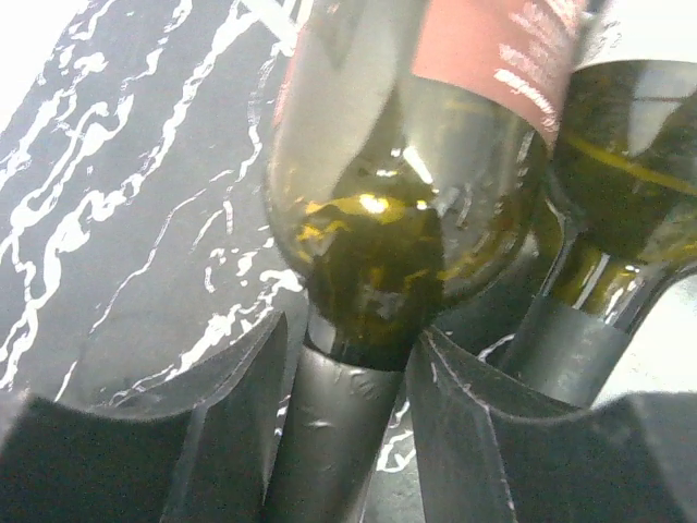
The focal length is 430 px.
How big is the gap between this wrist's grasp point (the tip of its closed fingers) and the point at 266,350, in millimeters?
42

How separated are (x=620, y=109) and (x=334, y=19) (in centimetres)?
7.3

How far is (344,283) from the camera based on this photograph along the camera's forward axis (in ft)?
0.353

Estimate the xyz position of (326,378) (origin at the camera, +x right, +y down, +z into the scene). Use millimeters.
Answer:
(-6, 31, 116)

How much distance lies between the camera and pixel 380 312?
111mm

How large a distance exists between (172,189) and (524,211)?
192 mm

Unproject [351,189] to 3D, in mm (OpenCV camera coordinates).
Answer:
(1, -18, 100)

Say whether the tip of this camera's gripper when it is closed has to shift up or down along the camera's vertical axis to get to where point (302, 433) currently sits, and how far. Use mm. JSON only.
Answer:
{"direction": "down", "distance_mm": 26}

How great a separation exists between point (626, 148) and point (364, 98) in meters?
0.066

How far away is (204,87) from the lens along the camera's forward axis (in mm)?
232

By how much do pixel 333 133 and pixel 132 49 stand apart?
0.219 metres

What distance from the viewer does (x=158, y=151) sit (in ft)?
0.792

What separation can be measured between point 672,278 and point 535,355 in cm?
4.0

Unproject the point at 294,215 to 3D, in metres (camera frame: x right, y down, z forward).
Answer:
(-0.014, -0.013, 0.107)

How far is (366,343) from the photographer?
0.376 feet

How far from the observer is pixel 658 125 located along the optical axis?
99 mm

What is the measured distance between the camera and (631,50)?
10.2cm

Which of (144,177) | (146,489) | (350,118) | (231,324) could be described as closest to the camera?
(146,489)

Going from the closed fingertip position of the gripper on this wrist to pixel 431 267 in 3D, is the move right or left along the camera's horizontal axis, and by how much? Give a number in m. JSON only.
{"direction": "right", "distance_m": 0.022}

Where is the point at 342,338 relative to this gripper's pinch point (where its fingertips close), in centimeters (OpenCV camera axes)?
(0.0, 0.0, -3.5)

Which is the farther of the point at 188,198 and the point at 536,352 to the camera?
the point at 188,198

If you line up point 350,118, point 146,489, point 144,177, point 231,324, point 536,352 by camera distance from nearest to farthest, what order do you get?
point 146,489 < point 350,118 < point 536,352 < point 231,324 < point 144,177

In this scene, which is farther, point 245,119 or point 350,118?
point 245,119

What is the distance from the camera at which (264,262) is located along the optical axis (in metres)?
0.215

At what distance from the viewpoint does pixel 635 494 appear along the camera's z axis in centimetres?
3.6

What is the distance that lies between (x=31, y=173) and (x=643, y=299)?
33.9 cm

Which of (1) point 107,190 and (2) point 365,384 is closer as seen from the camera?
(2) point 365,384
